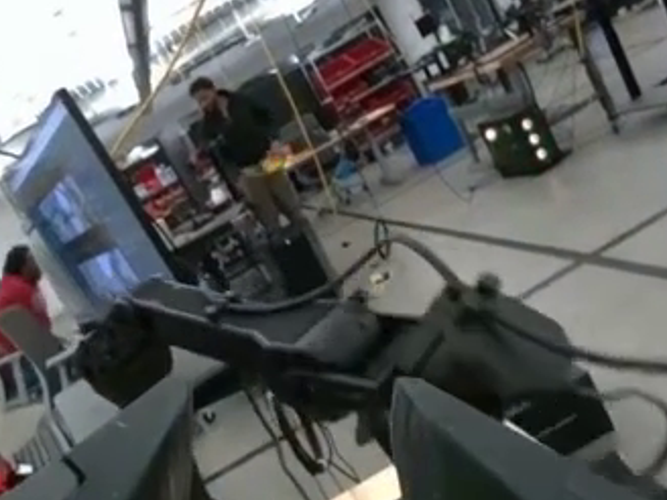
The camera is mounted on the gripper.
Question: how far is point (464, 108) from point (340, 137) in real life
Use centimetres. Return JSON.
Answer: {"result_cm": 104.7}

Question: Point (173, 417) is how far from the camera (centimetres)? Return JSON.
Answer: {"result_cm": 8.5}

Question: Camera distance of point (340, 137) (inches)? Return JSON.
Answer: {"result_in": 220.7}

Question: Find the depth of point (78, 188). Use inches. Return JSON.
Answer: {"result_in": 44.0}

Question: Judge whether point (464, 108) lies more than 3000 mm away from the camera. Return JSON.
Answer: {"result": true}

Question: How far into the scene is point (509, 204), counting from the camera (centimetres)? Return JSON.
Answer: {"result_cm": 463.0}

